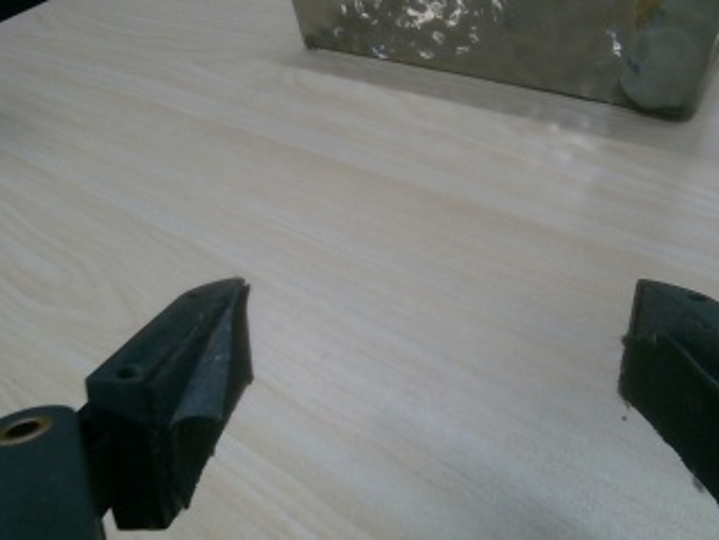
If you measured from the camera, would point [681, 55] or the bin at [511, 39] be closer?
point [681, 55]

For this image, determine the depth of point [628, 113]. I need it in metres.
0.244 metres

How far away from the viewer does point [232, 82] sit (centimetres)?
34.0 centimetres

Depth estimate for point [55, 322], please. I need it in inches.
8.7 inches

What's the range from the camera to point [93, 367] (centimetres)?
20.1 centimetres

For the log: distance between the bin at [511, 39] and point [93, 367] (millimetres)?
252 millimetres

